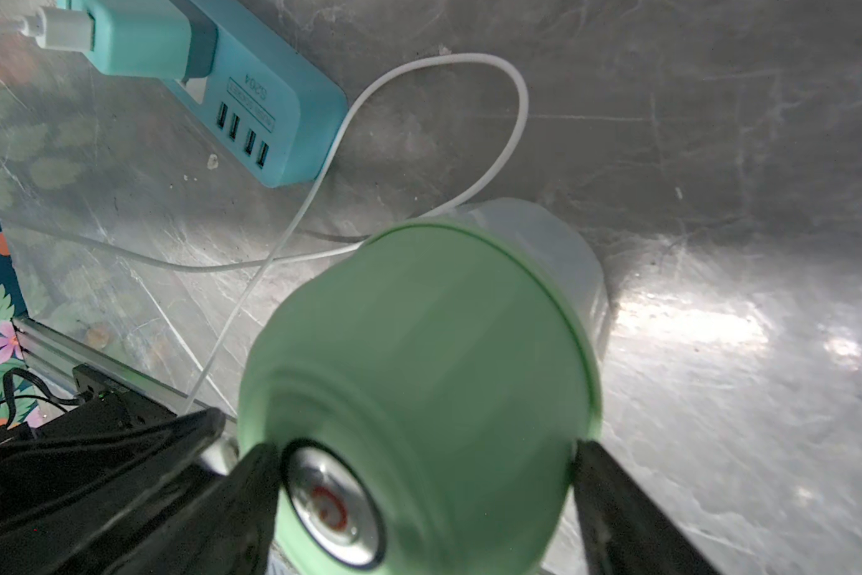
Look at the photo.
fingertips to the teal power strip under 11 centimetres?
Options: No | Yes
No
